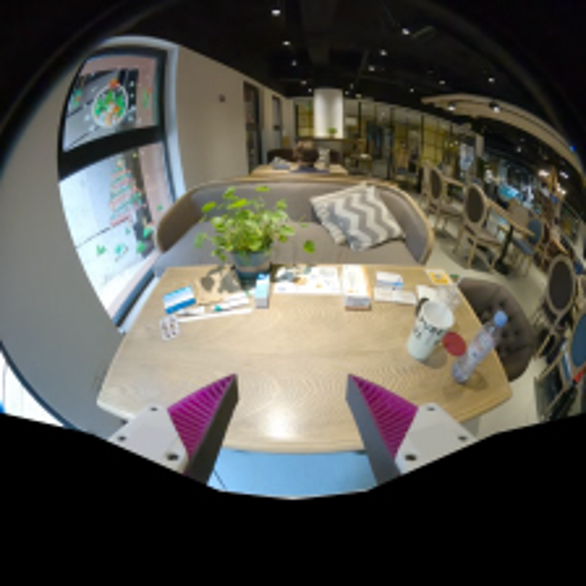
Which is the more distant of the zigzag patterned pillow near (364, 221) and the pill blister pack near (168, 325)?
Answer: zigzag patterned pillow
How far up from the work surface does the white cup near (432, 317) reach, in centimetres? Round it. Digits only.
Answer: 13
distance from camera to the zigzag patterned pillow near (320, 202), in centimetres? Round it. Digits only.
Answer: 148
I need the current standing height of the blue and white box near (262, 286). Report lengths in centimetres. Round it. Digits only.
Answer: 4
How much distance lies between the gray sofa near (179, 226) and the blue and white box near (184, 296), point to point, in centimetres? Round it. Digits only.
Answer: 104
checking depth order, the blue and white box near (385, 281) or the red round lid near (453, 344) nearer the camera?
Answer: red round lid
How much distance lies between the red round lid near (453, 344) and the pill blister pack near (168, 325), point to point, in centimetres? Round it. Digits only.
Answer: 84
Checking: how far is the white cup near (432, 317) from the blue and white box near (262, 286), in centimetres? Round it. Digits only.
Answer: 48
